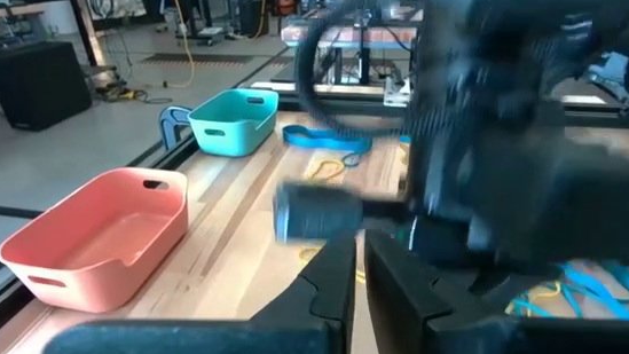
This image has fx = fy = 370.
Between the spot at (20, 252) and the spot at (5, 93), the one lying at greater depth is the spot at (5, 93).
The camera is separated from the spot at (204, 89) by 364 cm.
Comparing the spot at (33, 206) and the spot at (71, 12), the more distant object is the spot at (71, 12).
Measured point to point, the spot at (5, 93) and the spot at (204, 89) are 149 cm apart.
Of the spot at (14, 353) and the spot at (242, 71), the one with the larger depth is the spot at (242, 71).
